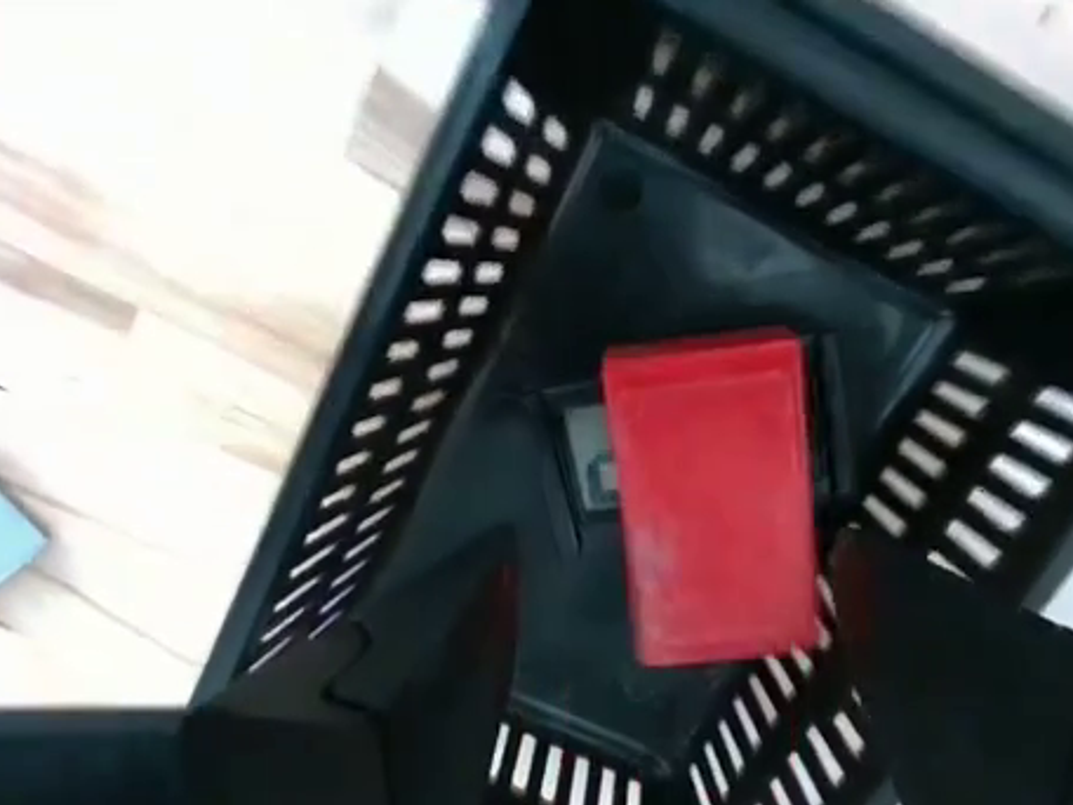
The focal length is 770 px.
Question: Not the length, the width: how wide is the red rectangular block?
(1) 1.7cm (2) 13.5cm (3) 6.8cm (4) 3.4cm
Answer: (4)

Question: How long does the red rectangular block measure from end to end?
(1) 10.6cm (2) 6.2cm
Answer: (2)

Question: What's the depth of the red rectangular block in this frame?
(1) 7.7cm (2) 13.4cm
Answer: (2)

